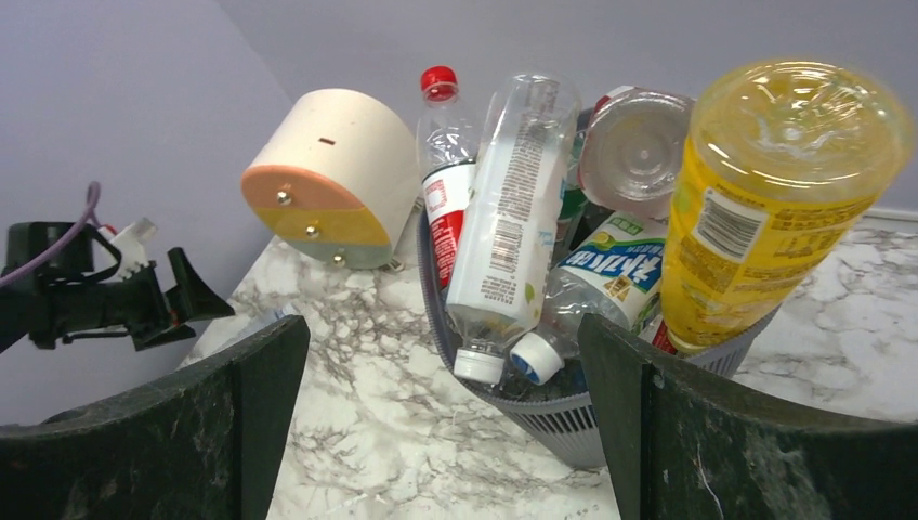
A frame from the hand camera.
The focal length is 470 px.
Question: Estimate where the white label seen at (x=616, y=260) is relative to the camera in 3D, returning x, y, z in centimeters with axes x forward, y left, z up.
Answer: (30.4, -10.0, 0.2)

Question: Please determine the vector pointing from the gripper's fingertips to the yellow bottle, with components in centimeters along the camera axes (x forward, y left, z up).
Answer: (0.8, -12.2, 6.0)

